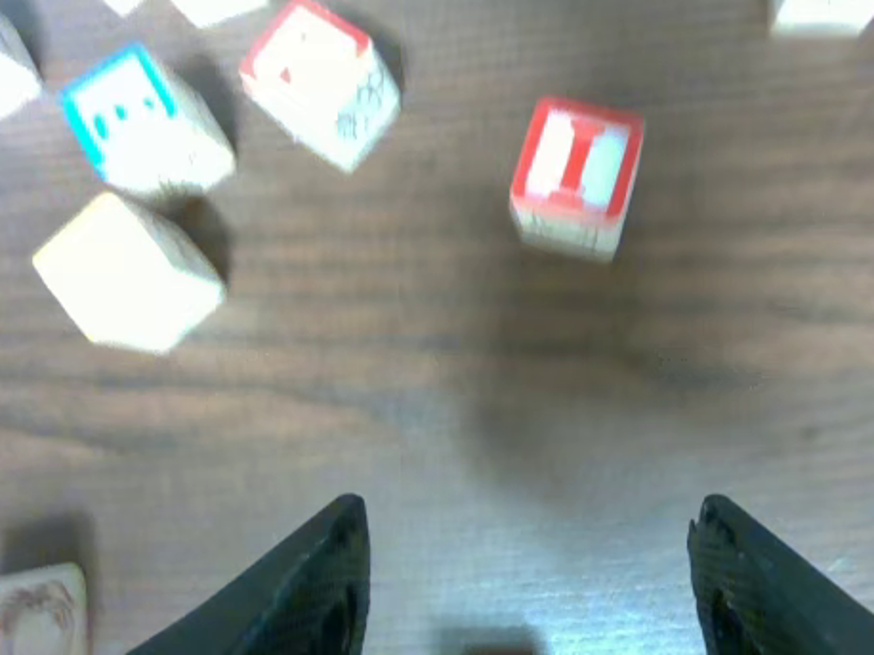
(1) If the gripper's shell got scuffed by the red block at pixel (317, 79), which side, left or right in the camera's view, would the scuff most likely be on?
[a] right
[b] left
Solution: [b] left
(2) Would pushing the plain cream block at pixel (126, 270) toward the red block at pixel (317, 79) send it rightward in this image?
[a] no
[b] yes
Solution: [b] yes
(3) Would a small rightward shift of the gripper, as seen by the wrist camera, take it away from or toward the plain cream block at pixel (126, 270)?
[a] away from
[b] toward
Solution: [a] away from
